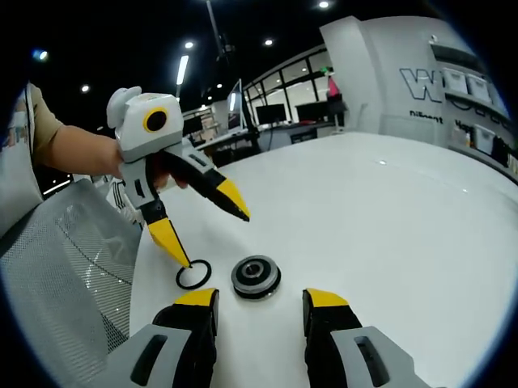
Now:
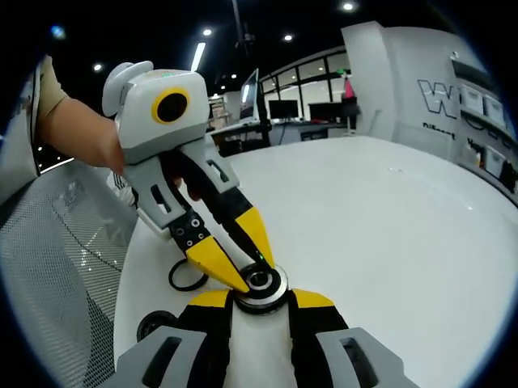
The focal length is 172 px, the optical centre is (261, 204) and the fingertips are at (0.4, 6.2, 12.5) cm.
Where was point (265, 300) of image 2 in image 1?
[258, 286]
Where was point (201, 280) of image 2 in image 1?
[205, 278]
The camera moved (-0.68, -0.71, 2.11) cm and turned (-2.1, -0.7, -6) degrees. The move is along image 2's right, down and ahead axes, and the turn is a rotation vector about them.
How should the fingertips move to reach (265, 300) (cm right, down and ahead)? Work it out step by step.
In image 1: (258, 286)
Lens distortion: too large to triangulate
Estimated depth ≈ 10.4 cm
Right of the camera ≈ 0.3 cm
Down from the camera ≈ 6.6 cm
From the fingertips = (right, down, depth) - fingertips = (0.3, 6.6, 10.4) - (0.4, 6.2, 12.5) = (-0.1, 0.4, -2.1) cm
Between the fingers? yes
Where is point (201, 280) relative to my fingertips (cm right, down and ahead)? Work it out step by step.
In image 1: (205, 278)
Lens distortion: too large to triangulate
Estimated depth ≈ 14.1 cm
Right of the camera ≈ -5.5 cm
Down from the camera ≈ 7.1 cm
From the fingertips = (right, down, depth) - fingertips = (-5.5, 7.1, 14.1) - (0.4, 6.2, 12.5) = (-5.9, 0.9, 1.6) cm
Between the fingers? no
